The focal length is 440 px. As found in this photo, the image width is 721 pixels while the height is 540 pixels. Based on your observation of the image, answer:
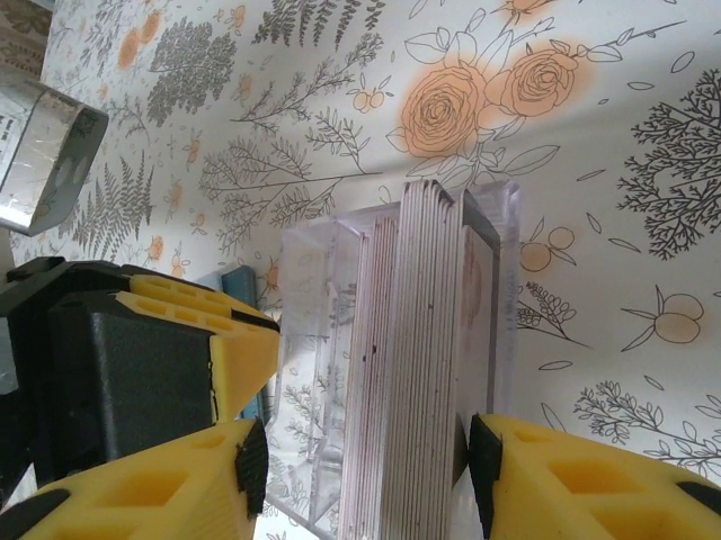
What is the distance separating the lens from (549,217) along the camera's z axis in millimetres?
157

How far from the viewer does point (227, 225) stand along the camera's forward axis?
0.906ft

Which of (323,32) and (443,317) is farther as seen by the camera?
(323,32)

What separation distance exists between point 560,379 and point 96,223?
413 mm

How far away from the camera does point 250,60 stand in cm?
28.5

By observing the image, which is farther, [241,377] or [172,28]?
[172,28]

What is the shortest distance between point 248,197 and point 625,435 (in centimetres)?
22.2

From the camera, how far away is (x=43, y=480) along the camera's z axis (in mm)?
138

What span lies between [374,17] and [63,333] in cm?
19.9

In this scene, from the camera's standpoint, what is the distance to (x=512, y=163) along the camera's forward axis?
16.8cm

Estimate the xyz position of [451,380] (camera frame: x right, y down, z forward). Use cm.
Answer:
(1.8, 2.3, 9.2)

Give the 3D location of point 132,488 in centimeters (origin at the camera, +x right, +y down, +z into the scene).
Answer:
(-3.6, 3.4, 6.8)

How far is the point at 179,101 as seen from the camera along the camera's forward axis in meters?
0.337

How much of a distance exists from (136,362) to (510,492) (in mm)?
115

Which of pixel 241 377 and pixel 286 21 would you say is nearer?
pixel 241 377

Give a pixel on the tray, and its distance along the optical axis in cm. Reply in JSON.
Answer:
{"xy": [306, 360], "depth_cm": 21.9}

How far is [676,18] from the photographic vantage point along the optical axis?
0.141m

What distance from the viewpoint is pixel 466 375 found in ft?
0.320
